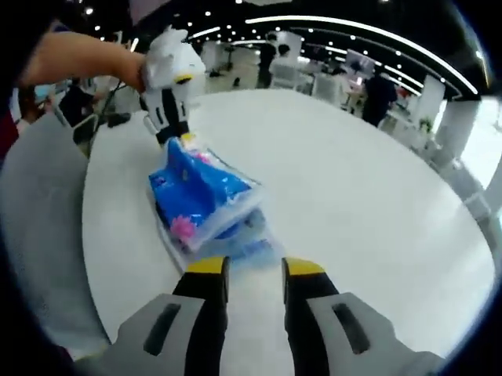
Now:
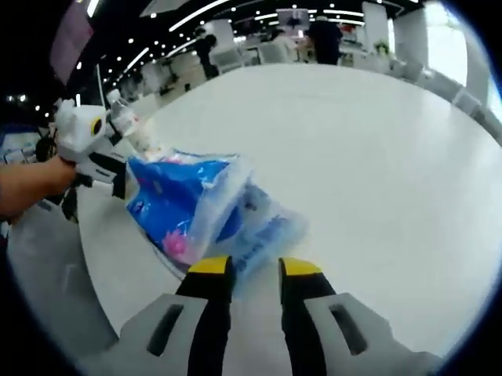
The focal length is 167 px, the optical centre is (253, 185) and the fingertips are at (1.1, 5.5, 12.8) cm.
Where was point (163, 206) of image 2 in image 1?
[183, 192]
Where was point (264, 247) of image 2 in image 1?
[245, 258]
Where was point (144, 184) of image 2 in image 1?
[173, 167]
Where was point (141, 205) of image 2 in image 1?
[163, 180]
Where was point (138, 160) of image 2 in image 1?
[177, 145]
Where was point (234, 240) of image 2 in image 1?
[227, 242]
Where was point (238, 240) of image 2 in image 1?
[230, 244]
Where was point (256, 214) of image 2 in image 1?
[250, 230]
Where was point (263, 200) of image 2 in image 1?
[260, 222]
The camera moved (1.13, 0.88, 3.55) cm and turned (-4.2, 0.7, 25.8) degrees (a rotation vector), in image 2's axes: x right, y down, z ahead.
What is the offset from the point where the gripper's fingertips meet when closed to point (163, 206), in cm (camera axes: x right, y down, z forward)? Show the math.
In image 1: (183, 192)
Lens distortion: too large to triangulate
Estimated depth ≈ 13.3 cm
Right of the camera ≈ -8.1 cm
Down from the camera ≈ 1.9 cm
Offset = (right, down, depth) − fingertips = (-8.1, 1.9, 13.3) − (1.1, 5.5, 12.8) = (-9.2, -3.6, 0.5) cm
Would the fingertips close on that exact spot? no
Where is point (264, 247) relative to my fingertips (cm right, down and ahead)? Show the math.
In image 1: (245, 258)
Lens distortion: small
Corrected for the turn = (245, 258) rotated by (4.2, -0.7, -25.8) degrees = (272, 241)
Shift in x = 272 − 264 = 8 px, too small to triangulate
Estimated depth ≈ 13.5 cm
Right of the camera ≈ 0.9 cm
Down from the camera ≈ 5.3 cm
Offset = (right, down, depth) − fingertips = (0.9, 5.3, 13.5) − (1.1, 5.5, 12.8) = (-0.2, -0.2, 0.7) cm
Would the fingertips close on that exact spot? maybe
